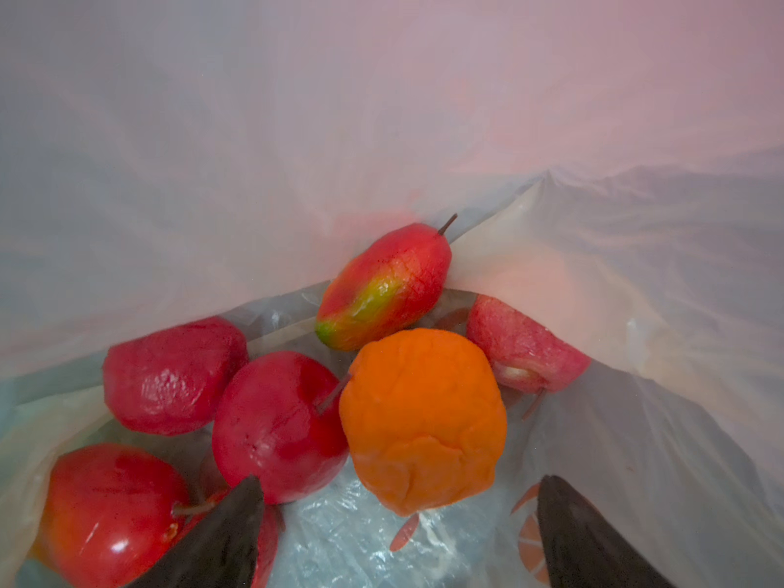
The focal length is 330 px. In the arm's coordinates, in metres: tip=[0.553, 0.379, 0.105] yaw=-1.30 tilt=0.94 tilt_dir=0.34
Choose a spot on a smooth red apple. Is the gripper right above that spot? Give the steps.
Smooth red apple: pixel (535, 364)
Where the gripper would land: (415, 488)
Error right in the image ≈ 0.062 m
Error up in the image ≈ 0.052 m
Image right, in the arm's axes = (cos(yaw), sin(yaw)) = (cos(-1.30), sin(-1.30)) = (0.267, -0.964)
Image up, in the arm's axes = (-sin(yaw), cos(yaw)) = (0.964, 0.267)
Move = error right × image right + error up × image up = 0.062 × (0.267, -0.964) + 0.052 × (0.964, 0.267) = (0.067, -0.046) m
New position = tip + move = (0.553, 0.379) + (0.067, -0.046) = (0.620, 0.333) m
Distance to move = √(0.067² + (-0.046)²) = 0.081 m
Lined up (within 0.02 m)? 0.081 ≥ 0.02, so no
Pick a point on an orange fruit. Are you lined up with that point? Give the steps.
Orange fruit: pixel (398, 395)
Where the gripper would land: (415, 488)
Error right in the image ≈ -0.002 m
Error up in the image ≈ 0.029 m
Image right, in the arm's axes = (cos(yaw), sin(yaw)) = (cos(-1.30), sin(-1.30)) = (0.267, -0.964)
Image up, in the arm's axes = (-sin(yaw), cos(yaw)) = (0.964, 0.267)
Move = error right × image right + error up × image up = -0.002 × (0.267, -0.964) + 0.029 × (0.964, 0.267) = (0.027, 0.010) m
New position = tip + move = (0.553, 0.379) + (0.027, 0.010) = (0.580, 0.389) m
Distance to move = √(0.027² + 0.010²) = 0.029 m
Lined up (within 0.02 m)? 0.029 ≥ 0.02, so no
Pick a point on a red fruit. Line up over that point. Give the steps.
Red fruit: pixel (169, 372)
Where the gripper would land: (415, 488)
Error right in the image ≈ -0.113 m
Error up in the image ≈ 0.044 m
Image right, in the arm's axes = (cos(yaw), sin(yaw)) = (cos(-1.30), sin(-1.30)) = (0.267, -0.964)
Image up, in the arm's axes = (-sin(yaw), cos(yaw)) = (0.964, 0.267)
Move = error right × image right + error up × image up = -0.113 × (0.267, -0.964) + 0.044 × (0.964, 0.267) = (0.012, 0.121) m
New position = tip + move = (0.553, 0.379) + (0.012, 0.121) = (0.565, 0.500) m
Distance to move = √(0.012² + 0.121²) = 0.122 m
Already lined up (within 0.02 m)? 0.122 ≥ 0.02, so no
